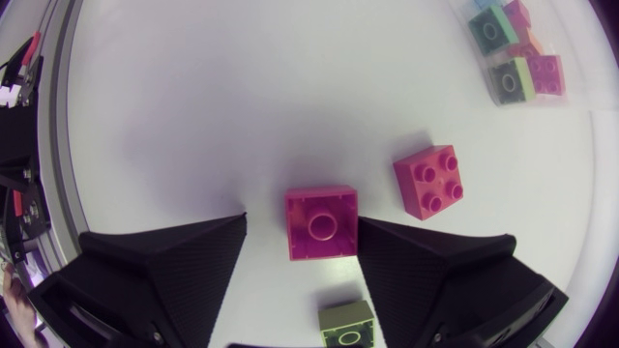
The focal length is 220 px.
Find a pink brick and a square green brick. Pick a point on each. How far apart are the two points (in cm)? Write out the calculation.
Pink brick: pixel (321, 207), depth ≈ 10.3 cm
Square green brick: pixel (346, 320), depth ≈ 9.9 cm
Offset in the image plane ≈ 7.0 cm
Depth offset = 10.3 - 9.9 = 0.4 cm
Straight-line distance = √(offset in the image plane² + depth offset²) = √(7.0² + 0.4²) = 7.0 cm
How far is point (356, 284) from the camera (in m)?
0.119
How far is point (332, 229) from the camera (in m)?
0.098
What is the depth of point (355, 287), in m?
0.120
